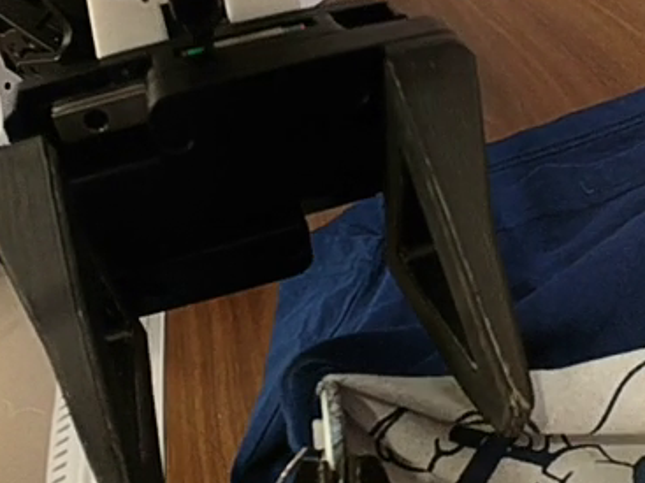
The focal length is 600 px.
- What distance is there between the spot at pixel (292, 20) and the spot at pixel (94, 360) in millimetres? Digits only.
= 88
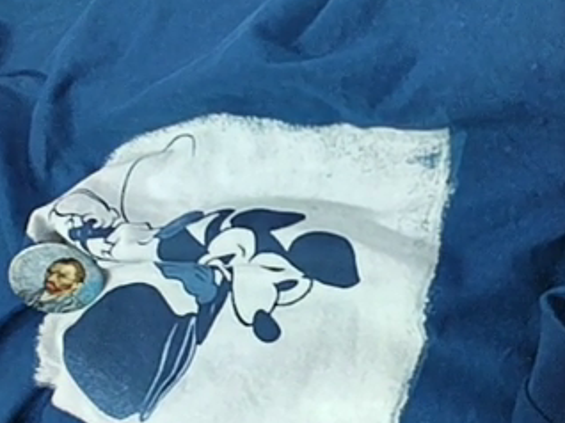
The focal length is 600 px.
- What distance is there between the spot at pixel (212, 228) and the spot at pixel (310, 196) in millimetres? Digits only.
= 40
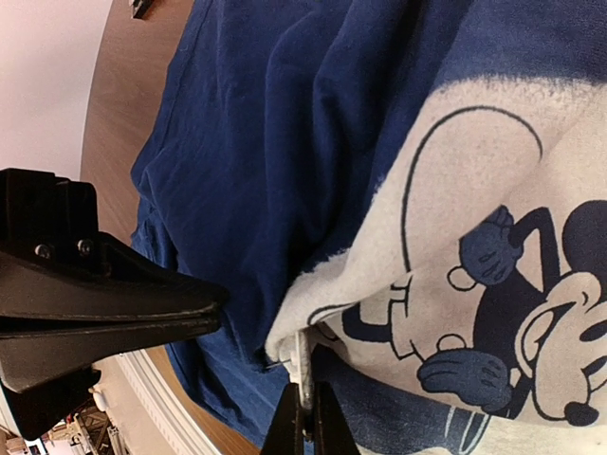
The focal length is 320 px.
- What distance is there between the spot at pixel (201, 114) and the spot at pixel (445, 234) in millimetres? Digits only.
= 183
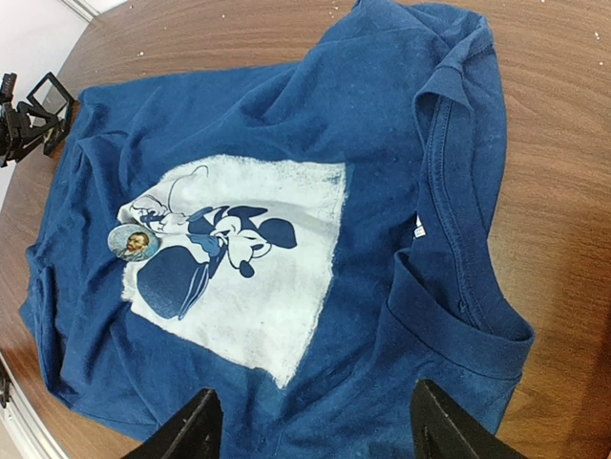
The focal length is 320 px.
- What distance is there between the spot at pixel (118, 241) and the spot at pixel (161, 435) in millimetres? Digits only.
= 213
